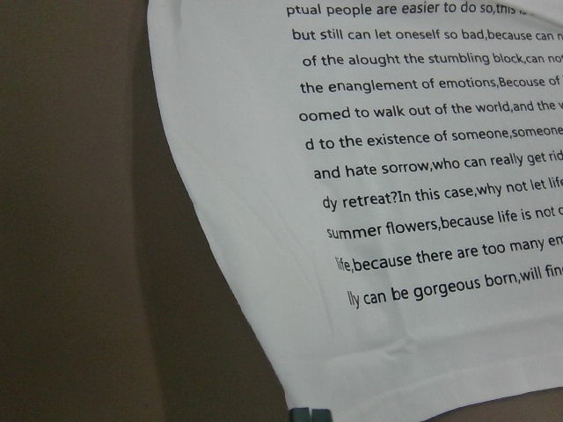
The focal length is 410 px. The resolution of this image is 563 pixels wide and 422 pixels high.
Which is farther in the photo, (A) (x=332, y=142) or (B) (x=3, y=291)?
(A) (x=332, y=142)

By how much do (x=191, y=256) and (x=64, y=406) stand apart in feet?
0.36

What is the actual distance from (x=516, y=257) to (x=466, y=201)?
0.06 metres

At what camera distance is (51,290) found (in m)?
0.24

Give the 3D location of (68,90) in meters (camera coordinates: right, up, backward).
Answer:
(-0.144, 0.082, -0.274)

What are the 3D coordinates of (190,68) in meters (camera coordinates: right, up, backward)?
(-0.066, 0.104, -0.293)

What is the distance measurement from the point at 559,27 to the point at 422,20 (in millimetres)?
136

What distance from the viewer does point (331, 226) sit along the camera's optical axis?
28.6 cm

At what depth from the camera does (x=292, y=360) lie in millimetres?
256

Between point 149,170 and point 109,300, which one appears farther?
point 149,170

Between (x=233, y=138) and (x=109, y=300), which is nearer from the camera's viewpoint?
(x=109, y=300)

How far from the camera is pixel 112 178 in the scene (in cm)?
26.6

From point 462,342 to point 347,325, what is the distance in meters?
0.08

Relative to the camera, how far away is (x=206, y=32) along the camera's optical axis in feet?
0.99

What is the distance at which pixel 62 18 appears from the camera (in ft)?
0.94

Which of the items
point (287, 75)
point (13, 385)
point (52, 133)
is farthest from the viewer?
point (287, 75)

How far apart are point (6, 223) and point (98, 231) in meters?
0.05

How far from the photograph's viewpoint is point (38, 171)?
259mm

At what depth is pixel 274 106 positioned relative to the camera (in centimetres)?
29.9

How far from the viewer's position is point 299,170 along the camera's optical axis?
0.29 m

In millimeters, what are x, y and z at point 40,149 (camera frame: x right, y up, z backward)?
(-156, 41, -263)

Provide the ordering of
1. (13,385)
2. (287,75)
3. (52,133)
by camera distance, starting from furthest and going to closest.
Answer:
(287,75) → (52,133) → (13,385)

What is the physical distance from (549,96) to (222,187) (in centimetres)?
28.9
